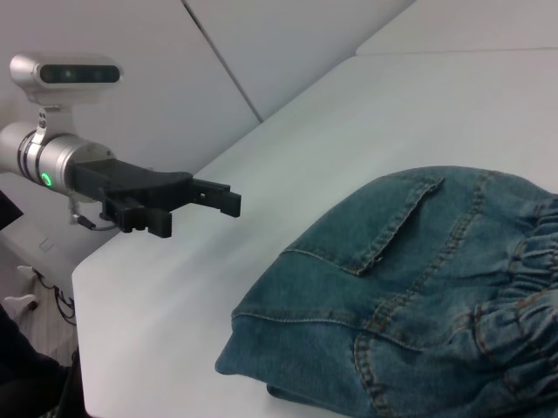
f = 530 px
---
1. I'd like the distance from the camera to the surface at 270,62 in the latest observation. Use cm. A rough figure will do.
93 cm
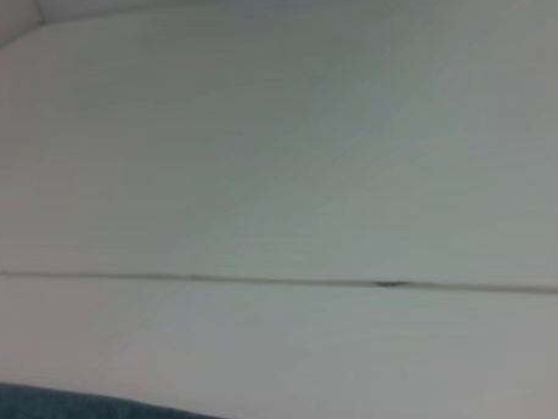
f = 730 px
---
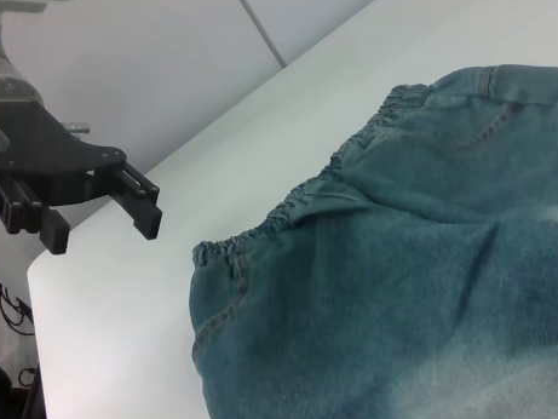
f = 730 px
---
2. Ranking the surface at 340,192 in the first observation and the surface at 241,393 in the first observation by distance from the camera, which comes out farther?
the surface at 340,192 in the first observation
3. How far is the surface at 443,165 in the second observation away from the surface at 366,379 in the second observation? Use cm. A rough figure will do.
18 cm
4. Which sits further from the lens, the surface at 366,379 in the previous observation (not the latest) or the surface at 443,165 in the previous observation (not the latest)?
the surface at 443,165 in the previous observation (not the latest)
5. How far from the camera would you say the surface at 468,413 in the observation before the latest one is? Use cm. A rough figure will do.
29 cm
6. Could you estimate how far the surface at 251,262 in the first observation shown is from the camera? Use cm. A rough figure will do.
57 cm
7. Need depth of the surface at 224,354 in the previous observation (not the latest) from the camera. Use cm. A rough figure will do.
37 cm
